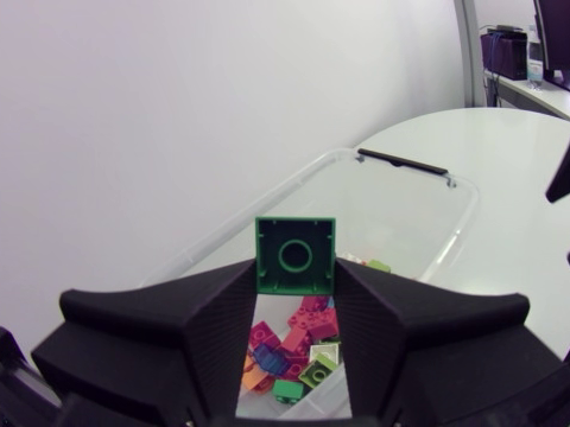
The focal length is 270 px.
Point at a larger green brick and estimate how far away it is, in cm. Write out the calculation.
Position in the image: (296, 239)
Edges: (257, 256), (334, 256)
Size in pixels = 334 − 257 = 77 px
Physical size ≈ 3.0 cm
Distance = focal length × physical size / size in pixels = 270 × 3.0 / 77 = 10.5 cm
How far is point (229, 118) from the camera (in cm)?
48.0
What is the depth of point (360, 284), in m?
0.069
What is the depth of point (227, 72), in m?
0.451
